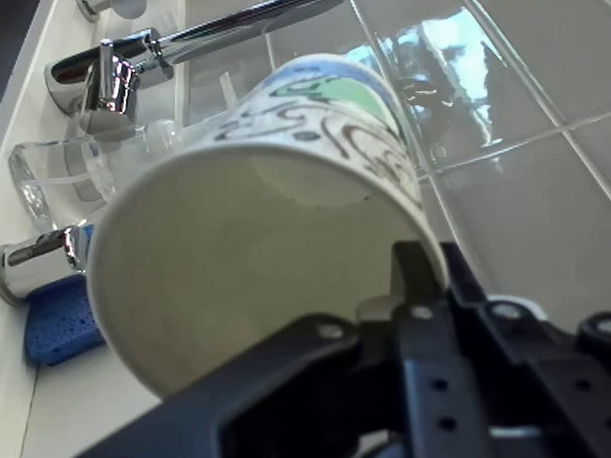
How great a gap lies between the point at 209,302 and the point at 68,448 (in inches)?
11.05

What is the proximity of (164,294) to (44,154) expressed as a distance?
39.5 centimetres

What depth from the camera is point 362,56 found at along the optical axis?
628mm

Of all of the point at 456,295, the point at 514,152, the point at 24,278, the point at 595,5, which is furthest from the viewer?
the point at 595,5

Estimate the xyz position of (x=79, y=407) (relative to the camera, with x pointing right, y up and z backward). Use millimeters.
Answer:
(-149, -118, -437)

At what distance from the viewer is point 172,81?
0.67 meters

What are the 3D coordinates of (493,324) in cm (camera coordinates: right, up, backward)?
(3.6, -1.8, -12.5)

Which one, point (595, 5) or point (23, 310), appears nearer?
point (23, 310)

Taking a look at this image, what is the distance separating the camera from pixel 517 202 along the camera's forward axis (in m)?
0.45

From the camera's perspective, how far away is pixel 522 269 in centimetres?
41.2

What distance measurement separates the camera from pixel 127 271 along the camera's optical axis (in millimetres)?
169

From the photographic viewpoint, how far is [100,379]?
1.461 ft

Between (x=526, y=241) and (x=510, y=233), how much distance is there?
13 mm

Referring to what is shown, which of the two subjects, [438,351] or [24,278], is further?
[24,278]

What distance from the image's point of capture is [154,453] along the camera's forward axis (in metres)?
0.09

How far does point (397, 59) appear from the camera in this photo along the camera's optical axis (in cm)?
61.1

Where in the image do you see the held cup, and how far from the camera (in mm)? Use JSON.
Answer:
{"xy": [262, 256], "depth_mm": 211}

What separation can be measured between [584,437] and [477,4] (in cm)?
61.4
